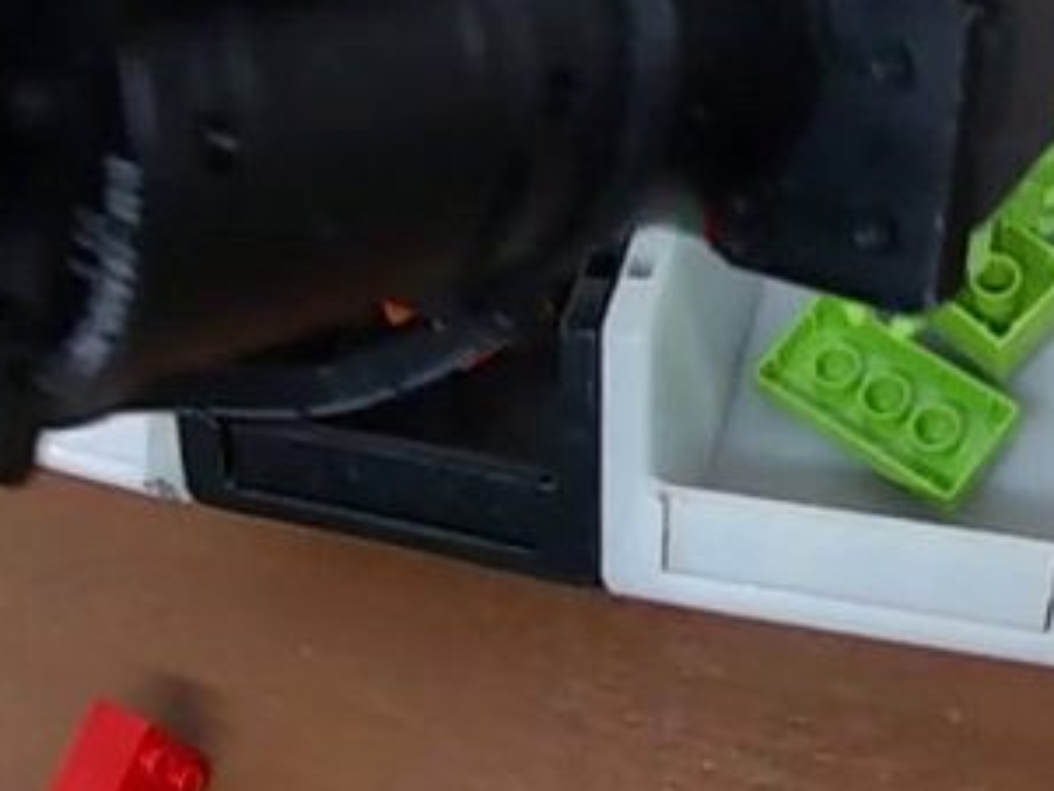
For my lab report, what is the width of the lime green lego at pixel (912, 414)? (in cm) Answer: 3.3 cm
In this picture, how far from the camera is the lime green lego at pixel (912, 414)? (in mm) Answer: 367 mm
